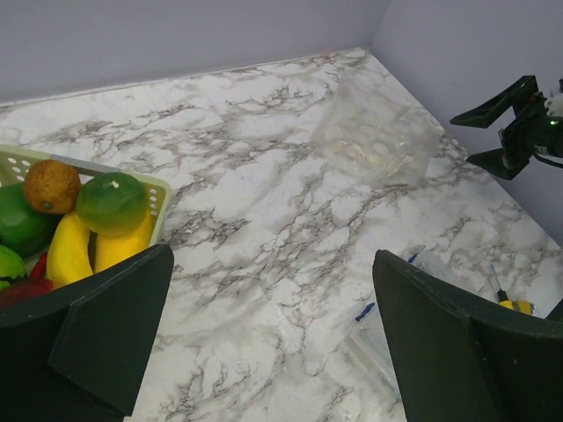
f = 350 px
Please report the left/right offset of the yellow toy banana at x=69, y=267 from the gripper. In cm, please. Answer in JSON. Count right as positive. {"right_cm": -21.5}
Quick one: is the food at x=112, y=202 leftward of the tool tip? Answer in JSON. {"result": true}
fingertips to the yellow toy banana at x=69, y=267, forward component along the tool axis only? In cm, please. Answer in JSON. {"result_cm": 10.3}
